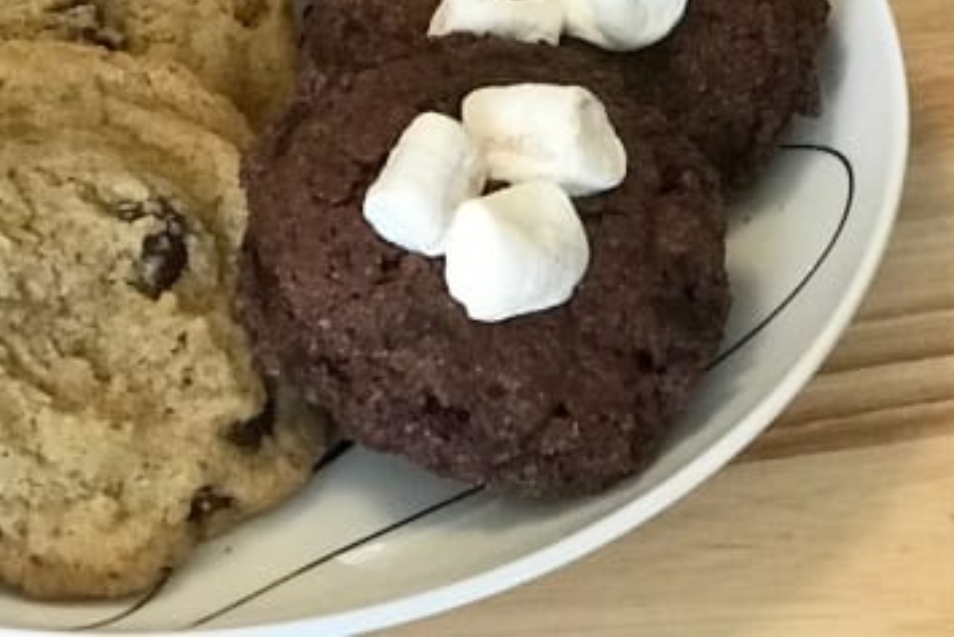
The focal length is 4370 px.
physical length of the mini marshmallow at (546, 138): 0.023 m
the mini marshmallow at (546, 138) to the chocolate chip cookie at (22, 318) dist: 0.076 m
distance camera to the mini marshmallow at (546, 138): 0.587 m
